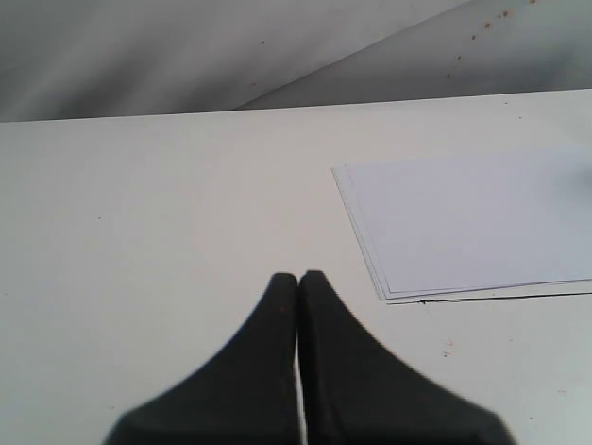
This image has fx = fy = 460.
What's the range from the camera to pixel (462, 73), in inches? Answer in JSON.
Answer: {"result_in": 30.1}
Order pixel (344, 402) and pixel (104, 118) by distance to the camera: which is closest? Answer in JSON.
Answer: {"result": "pixel (344, 402)"}
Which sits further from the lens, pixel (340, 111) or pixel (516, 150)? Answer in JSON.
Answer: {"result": "pixel (340, 111)"}
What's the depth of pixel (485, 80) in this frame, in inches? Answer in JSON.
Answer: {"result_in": 30.5}
